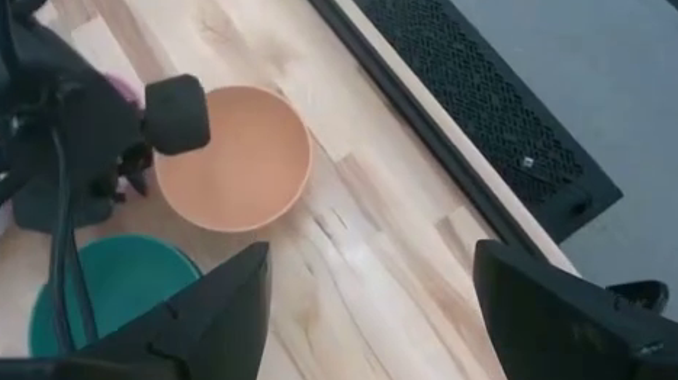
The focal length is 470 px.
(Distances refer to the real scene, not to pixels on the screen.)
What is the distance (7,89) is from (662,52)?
1.931 meters

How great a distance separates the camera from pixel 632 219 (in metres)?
1.425

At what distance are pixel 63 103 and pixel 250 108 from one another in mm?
271

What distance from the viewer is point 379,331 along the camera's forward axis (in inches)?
18.65

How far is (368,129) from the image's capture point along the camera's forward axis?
535mm

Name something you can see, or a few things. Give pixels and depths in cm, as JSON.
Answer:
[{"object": "orange bowl", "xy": [234, 155], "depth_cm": 51.5}]

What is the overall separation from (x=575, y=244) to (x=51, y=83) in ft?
4.798

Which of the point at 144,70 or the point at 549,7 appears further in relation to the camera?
the point at 549,7

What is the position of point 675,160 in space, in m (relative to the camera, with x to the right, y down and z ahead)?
(1.057, -0.094, 1.487)

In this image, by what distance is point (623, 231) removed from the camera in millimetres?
1414

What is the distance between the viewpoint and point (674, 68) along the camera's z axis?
62.65 inches

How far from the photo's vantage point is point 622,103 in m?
1.542

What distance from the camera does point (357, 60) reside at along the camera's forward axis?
0.559 m

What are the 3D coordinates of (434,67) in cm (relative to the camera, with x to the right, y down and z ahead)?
(17.9, -23.1, 88.1)

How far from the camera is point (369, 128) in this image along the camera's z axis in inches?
21.11

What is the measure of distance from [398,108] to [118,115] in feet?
1.148

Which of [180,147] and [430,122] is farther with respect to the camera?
[430,122]

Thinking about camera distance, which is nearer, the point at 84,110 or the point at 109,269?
the point at 84,110
